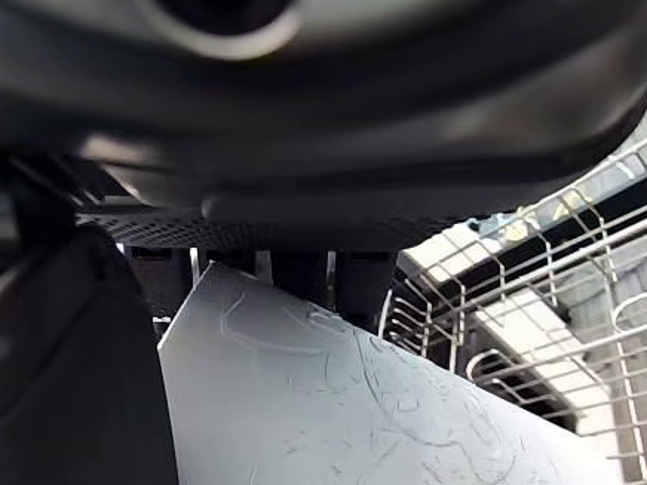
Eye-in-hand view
Does pixel column 389, row 257 fall at a range of less than 10 inches from the camera?
A) Yes
B) No
A
Say the depth of pixel column 370, row 395.
4 inches
Quick one: depth of pixel column 269, row 466?
A) 3 inches
B) 15 inches
C) 7 inches
D) 31 inches
A
Need to know if pixel column 263, row 40 is further from the camera than pixel column 244, row 364.
A) Yes
B) No
B
How far from pixel column 223, row 214 is pixel column 269, row 466?
2 inches
Judging from the image, how far is pixel column 244, row 364 from pixel column 389, row 257?
A) 2 inches
B) 1 inch
A
Under 5 inches from the camera, pixel column 223, row 214?
A) No
B) Yes
B
